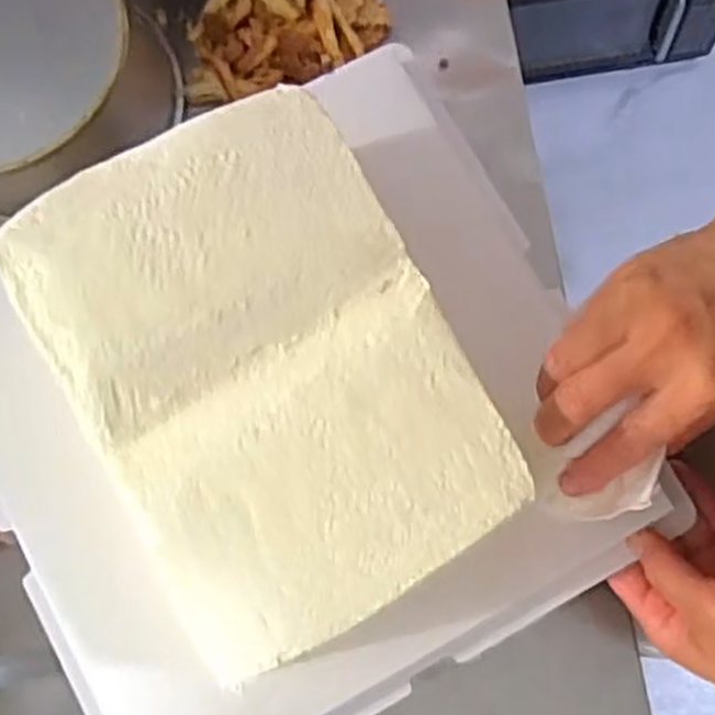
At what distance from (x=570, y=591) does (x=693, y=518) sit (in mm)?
74

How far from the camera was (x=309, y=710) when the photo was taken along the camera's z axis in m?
0.404

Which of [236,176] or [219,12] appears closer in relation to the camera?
[236,176]

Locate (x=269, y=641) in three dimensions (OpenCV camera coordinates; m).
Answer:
(-0.033, 0.112, 0.337)

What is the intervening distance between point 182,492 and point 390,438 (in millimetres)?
86

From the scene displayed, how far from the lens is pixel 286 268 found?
37.8cm

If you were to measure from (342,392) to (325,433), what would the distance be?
0.018 m

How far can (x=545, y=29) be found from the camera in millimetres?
1209

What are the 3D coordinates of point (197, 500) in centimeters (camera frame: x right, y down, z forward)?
(-6.3, 5.8, 35.3)

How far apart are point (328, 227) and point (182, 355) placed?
83 mm

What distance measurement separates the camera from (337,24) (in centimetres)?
62.5

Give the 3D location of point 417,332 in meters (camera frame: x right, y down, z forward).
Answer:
(0.027, -0.010, 0.368)

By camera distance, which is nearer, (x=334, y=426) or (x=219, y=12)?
(x=334, y=426)

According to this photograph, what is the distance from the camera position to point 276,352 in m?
0.378

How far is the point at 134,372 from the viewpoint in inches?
14.71

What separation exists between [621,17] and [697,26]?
0.127 m

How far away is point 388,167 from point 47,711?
16.12 inches

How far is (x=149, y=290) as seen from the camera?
37.5cm

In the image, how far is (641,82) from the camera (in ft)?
4.438

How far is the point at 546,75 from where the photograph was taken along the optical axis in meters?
1.311
